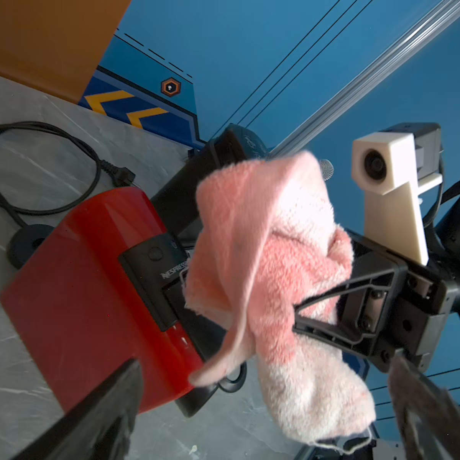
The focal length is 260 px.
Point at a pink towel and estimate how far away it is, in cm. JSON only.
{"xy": [274, 250], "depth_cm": 11.2}
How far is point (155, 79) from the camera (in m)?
0.542
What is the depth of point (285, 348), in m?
0.121
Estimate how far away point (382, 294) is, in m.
0.162
